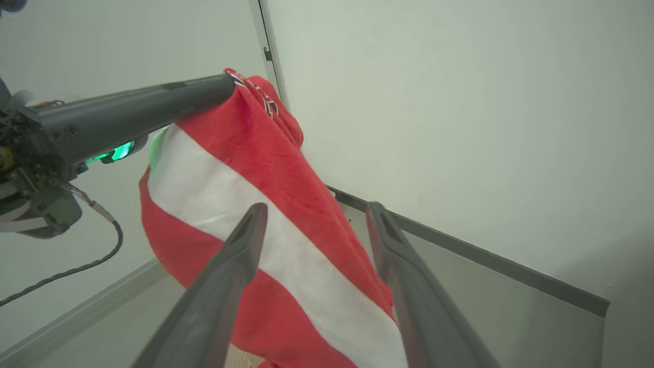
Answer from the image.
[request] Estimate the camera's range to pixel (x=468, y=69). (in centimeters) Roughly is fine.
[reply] 43
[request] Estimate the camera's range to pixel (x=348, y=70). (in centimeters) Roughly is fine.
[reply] 62
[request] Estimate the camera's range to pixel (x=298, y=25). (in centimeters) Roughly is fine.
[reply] 65
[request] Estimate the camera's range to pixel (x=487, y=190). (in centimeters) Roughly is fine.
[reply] 52
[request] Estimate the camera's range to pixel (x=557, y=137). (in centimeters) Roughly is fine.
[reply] 39
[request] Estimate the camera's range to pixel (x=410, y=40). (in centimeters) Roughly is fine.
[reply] 48
